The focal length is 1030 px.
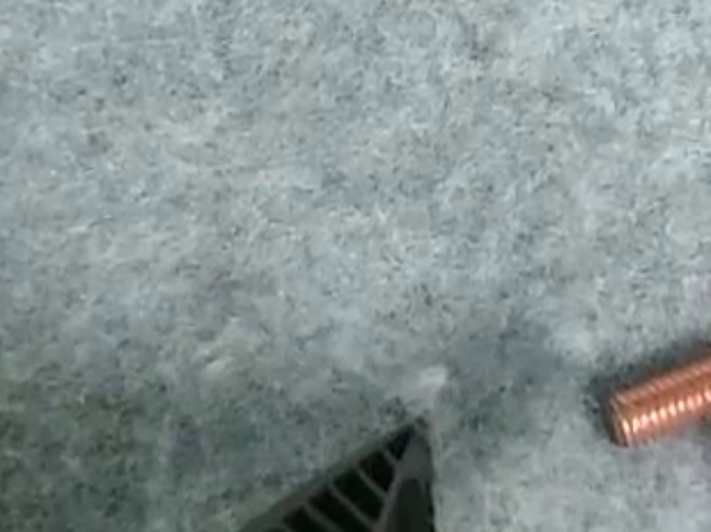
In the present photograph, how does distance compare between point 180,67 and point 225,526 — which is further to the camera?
point 180,67

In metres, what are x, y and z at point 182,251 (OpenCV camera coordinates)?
(-0.027, -0.002, 0.169)

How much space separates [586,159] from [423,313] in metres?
0.039

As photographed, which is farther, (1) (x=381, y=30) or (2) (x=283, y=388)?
(1) (x=381, y=30)

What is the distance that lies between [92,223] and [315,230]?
3.5cm

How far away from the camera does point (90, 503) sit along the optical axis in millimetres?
156

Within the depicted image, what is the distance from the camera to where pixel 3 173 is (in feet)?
0.573

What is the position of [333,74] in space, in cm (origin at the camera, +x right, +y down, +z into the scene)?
(-0.4, -3.3, 18.0)

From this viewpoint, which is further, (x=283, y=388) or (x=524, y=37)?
(x=524, y=37)

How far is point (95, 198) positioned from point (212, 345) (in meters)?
0.031

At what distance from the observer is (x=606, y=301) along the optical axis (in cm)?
16.4

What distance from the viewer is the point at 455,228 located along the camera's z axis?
0.556 ft

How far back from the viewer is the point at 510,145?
17.5 cm

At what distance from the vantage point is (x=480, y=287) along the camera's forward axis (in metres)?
0.166

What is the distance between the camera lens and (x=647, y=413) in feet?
0.499

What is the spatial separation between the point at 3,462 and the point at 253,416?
0.036 meters

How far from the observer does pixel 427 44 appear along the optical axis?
0.182m

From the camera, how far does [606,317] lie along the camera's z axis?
0.536 feet

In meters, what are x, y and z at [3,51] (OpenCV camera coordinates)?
(-0.058, -0.035, 0.182)

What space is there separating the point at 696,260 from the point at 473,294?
0.038 m
